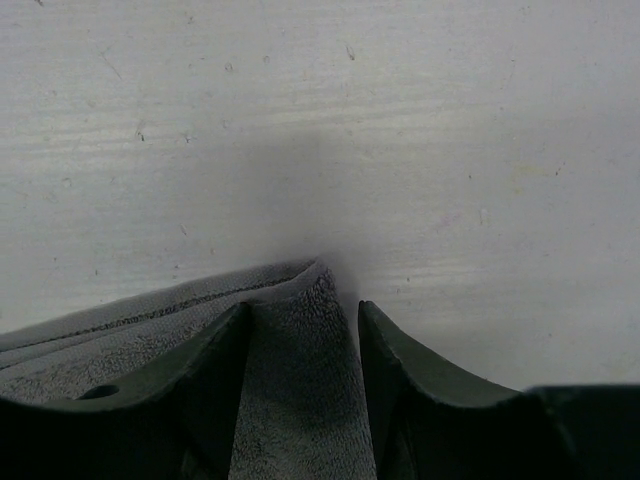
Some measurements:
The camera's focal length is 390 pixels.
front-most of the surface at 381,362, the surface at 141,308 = The surface at 381,362.
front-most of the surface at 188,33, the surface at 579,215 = The surface at 188,33.
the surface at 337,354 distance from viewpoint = 15.8 cm.
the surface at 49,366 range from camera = 15.0 cm.
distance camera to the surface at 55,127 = 13.9 cm.
